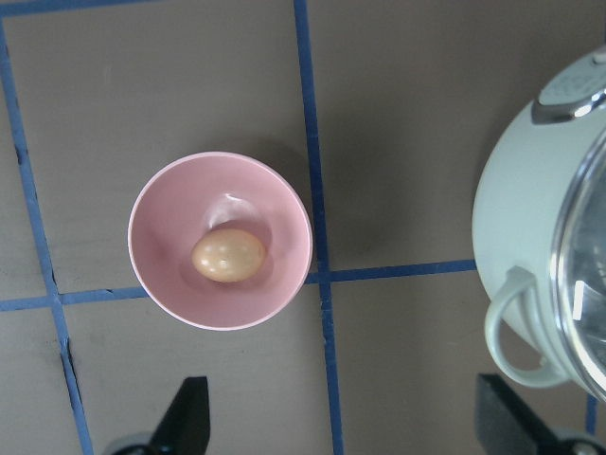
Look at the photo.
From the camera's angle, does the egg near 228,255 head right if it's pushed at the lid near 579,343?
yes

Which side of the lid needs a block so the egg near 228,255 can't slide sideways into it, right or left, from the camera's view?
left

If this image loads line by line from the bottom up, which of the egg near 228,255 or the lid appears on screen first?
the lid

